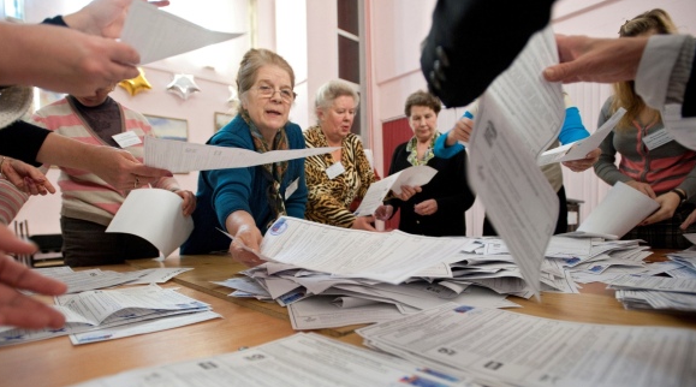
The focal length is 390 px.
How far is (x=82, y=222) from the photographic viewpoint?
4.45 feet

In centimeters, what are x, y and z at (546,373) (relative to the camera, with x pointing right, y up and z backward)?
(17, -16, -34)

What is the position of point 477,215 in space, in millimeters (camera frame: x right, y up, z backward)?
(1475, -253, -4415)

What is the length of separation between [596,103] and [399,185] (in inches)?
102

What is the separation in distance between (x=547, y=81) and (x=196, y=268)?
90 cm

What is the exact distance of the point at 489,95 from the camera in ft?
1.42

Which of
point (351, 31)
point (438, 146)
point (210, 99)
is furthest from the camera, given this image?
point (351, 31)

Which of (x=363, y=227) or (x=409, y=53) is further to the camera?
(x=409, y=53)

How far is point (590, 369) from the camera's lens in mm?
344

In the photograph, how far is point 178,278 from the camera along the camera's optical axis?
0.88m

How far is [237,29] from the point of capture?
14.8 ft

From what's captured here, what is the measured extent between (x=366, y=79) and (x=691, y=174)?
4.40 m

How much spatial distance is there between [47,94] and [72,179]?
2479mm

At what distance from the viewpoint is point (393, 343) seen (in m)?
0.41

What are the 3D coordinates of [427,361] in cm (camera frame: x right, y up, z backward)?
(8, -16, -37)

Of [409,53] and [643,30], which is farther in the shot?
[409,53]

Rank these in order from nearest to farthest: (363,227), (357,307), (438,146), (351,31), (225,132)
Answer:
1. (357,307)
2. (225,132)
3. (363,227)
4. (438,146)
5. (351,31)

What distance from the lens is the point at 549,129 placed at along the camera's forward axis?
21.4 inches

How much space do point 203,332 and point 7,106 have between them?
371 millimetres

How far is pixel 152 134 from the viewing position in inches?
60.0

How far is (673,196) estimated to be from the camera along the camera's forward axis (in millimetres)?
1195

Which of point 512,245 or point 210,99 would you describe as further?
point 210,99

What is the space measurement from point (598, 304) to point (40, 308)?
0.69 metres
